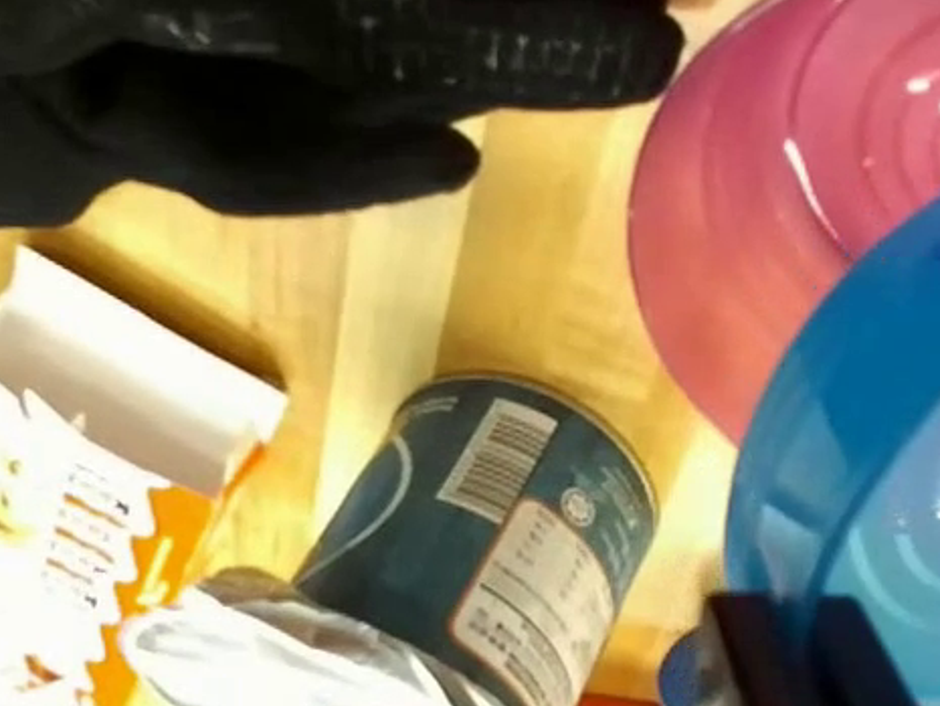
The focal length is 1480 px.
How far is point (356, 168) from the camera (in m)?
0.247
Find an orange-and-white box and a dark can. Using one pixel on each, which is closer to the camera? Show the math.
Orange-and-white box: at (108, 423), depth ≈ 40.2 cm
Dark can: at (494, 524), depth ≈ 33.5 cm
Compare the depths: 33.5 < 40.2
Answer: dark can
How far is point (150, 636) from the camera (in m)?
0.303
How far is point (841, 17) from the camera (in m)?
0.243
